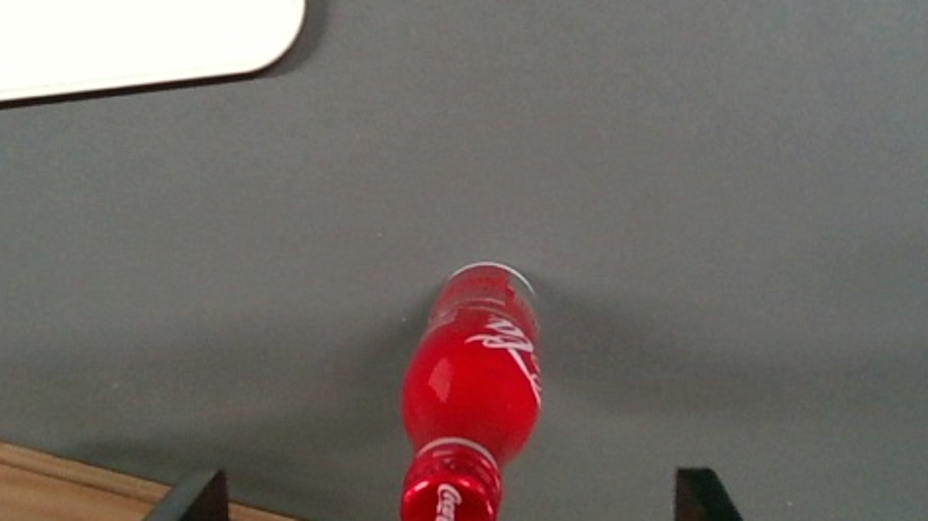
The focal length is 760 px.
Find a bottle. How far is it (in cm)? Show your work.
Position in the image: (470, 384)
Endpoints: (403, 409), (537, 412)
Apparent span = √((537 − 403)² + (412 − 409)²) = 134 px
Real span ≈ 4.8 cm
Distance from the camera = focal length × real span ÷ apparent span = 760 × 4.8 ÷ 134 = 27.2 cm
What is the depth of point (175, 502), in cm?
12.4
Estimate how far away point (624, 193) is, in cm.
37.0
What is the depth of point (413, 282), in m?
0.380
